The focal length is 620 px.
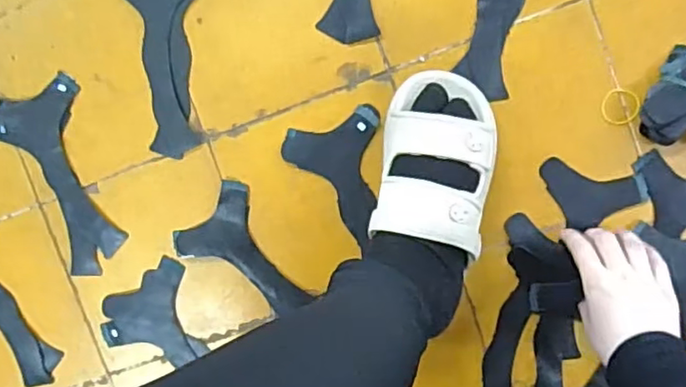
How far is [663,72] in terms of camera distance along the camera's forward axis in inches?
22.50

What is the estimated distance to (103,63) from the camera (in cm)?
62.3

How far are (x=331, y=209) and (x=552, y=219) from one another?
0.709 feet

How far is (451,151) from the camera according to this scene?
542mm

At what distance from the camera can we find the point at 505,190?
2.009 ft

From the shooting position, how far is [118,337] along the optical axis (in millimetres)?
655

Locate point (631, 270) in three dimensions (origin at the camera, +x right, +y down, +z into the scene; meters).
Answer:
(0.246, 0.066, 0.531)

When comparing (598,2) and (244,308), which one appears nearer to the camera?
(598,2)

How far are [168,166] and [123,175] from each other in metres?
0.05

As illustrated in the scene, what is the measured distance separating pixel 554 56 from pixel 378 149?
0.19 meters

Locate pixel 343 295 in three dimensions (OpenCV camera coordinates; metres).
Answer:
(0.000, 0.070, 0.422)

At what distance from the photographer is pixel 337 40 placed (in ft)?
1.99

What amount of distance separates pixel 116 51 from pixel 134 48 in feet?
0.06

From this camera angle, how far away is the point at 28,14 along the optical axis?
62.6 cm

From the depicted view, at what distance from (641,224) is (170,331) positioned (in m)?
0.48

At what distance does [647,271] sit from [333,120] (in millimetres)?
314

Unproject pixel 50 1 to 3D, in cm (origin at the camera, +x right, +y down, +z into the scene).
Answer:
(-29.7, -19.5, 62.1)

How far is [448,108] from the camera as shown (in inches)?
22.13

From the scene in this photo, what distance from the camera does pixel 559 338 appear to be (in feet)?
2.01
